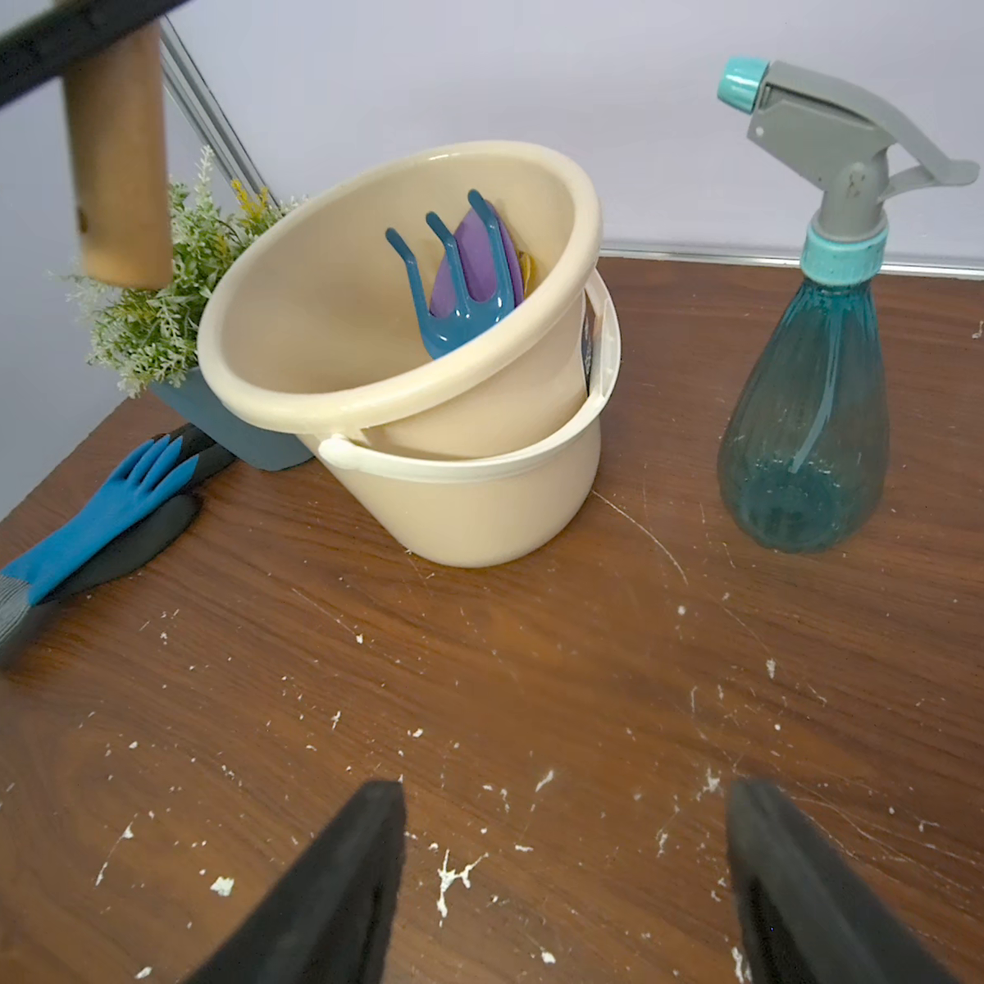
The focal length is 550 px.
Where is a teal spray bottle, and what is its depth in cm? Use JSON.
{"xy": [801, 462], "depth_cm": 28.7}
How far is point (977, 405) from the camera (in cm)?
38.9
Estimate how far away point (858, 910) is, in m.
0.07
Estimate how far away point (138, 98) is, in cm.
15.3
